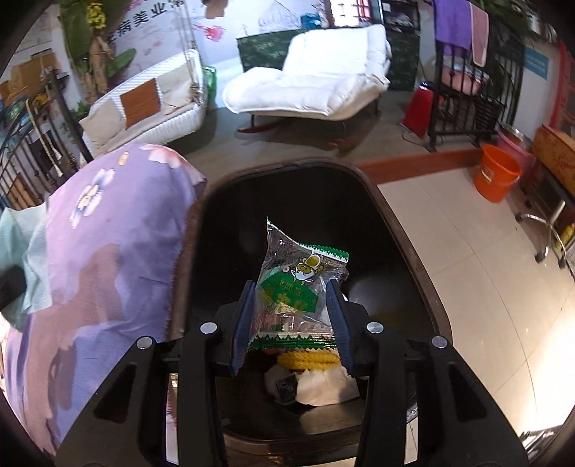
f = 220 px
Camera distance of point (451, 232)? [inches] 33.3 inches
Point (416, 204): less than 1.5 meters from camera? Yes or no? Yes
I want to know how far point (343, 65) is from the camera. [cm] 114.7 centimeters
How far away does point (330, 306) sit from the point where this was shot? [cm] 10.6 centimeters
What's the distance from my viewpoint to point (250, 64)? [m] 1.572 meters
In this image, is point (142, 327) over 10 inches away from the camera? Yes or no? No
